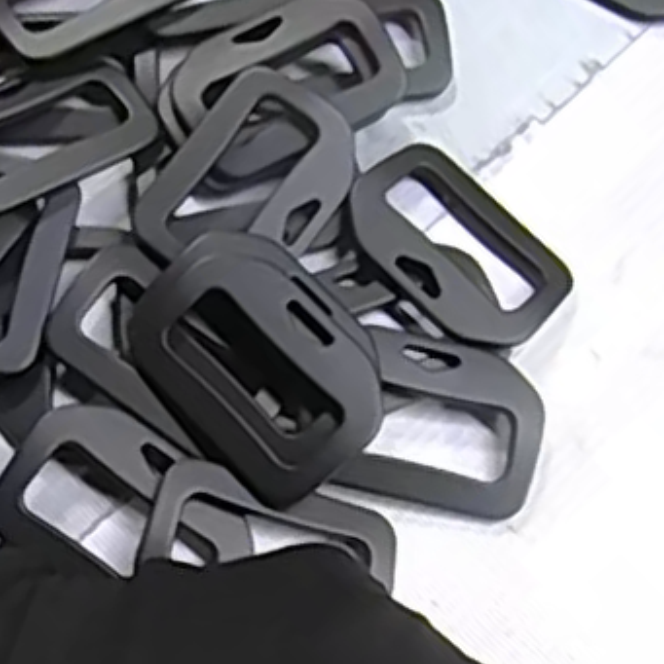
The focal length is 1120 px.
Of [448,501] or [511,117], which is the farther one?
[511,117]

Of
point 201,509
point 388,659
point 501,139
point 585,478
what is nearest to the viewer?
point 388,659

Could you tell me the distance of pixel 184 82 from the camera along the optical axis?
0.306 meters

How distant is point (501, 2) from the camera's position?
13.39 inches

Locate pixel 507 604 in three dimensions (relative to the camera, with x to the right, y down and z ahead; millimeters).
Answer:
(43, 66, 273)

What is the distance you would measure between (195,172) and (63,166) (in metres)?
0.035

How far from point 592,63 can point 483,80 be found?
3.5cm

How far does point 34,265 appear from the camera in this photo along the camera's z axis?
0.921 feet

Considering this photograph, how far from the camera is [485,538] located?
27.9 centimetres

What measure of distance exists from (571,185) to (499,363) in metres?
0.064

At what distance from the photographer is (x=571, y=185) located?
0.320 m

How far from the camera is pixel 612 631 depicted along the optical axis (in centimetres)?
27.4

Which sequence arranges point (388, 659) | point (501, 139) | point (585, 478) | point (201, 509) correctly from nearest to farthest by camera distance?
point (388, 659) < point (201, 509) < point (585, 478) < point (501, 139)

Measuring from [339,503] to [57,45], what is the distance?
5.77 inches

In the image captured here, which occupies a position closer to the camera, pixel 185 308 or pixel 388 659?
pixel 388 659

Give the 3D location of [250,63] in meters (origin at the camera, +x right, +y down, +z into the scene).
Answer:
(-0.022, -0.073, 0.305)

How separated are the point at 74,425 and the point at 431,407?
0.091m

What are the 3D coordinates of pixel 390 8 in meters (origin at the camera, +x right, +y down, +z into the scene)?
(0.017, -0.093, 0.326)

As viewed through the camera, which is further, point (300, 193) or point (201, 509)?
point (300, 193)

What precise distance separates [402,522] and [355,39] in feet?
0.436

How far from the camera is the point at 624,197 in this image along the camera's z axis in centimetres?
32.0

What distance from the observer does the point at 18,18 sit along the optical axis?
314 millimetres

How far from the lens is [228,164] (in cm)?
29.8
